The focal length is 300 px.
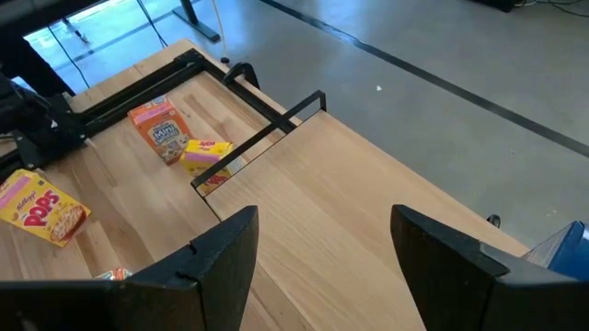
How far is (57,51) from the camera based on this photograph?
2.621 m

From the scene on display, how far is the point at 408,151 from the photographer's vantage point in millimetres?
1600

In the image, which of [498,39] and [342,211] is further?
[498,39]

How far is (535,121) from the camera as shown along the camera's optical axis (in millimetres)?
1614

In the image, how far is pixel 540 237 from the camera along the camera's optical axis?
1.259 m

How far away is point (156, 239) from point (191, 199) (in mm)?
87

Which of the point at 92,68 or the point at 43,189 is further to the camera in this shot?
the point at 92,68

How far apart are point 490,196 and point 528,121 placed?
0.568m

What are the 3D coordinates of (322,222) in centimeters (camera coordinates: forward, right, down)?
(32.3, 2.4, 6.2)

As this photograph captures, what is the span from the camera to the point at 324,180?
0.353 m

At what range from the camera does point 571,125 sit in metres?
1.569

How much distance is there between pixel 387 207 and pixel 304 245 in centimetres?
10.0

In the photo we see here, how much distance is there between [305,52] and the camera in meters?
2.242

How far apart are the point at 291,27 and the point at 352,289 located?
2.548 metres

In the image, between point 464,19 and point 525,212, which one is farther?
point 464,19

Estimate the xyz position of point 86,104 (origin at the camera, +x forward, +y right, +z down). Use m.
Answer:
(0.729, -0.526, -0.152)

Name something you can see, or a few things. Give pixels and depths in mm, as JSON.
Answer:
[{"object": "blue box", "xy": [563, 250], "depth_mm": 163}]

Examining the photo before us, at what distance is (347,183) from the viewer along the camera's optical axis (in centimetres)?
34.7
